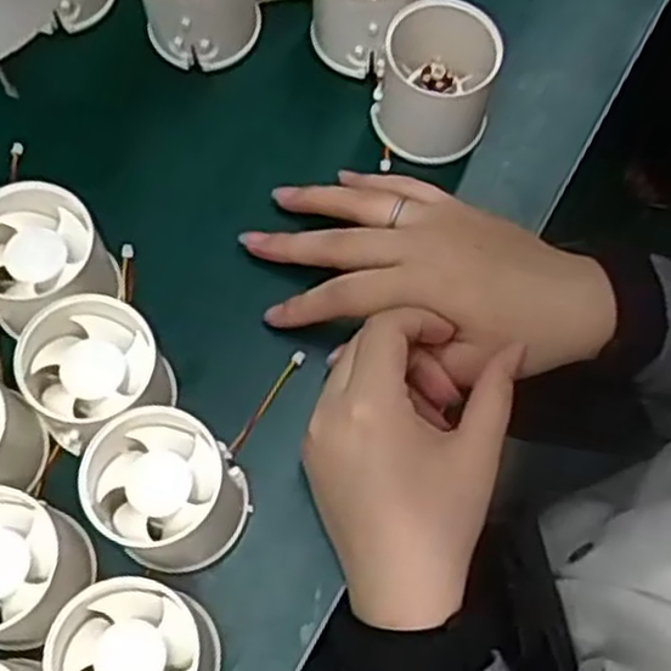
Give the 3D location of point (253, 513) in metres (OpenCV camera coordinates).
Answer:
(-0.034, 0.073, 0.370)

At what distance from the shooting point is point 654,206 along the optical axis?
128.7cm

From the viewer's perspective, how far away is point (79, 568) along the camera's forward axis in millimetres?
352

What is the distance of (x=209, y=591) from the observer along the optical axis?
36.0 centimetres

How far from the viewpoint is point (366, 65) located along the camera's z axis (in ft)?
1.46

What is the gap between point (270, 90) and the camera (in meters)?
0.46

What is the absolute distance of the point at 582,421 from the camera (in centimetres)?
40.9

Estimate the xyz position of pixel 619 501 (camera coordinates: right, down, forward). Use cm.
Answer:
(15.4, 9.0, 48.5)

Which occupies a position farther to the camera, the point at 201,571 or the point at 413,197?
the point at 413,197

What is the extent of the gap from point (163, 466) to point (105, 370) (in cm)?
4.7

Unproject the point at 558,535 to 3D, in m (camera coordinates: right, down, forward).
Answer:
(0.122, 0.110, 0.490)

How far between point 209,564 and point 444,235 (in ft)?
0.54

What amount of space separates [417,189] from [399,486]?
0.475 feet

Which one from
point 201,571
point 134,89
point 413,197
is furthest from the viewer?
point 134,89

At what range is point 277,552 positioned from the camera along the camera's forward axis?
36.6 cm

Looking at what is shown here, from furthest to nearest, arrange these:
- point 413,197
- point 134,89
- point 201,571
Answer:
point 134,89, point 413,197, point 201,571

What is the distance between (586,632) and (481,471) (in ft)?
0.27

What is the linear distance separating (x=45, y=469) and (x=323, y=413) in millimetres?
125

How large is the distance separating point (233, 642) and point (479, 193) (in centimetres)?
23.0

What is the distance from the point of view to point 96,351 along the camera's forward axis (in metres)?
0.36

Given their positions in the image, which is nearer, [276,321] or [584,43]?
[276,321]

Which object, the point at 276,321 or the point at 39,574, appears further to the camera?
the point at 276,321

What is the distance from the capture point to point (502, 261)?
0.37 m
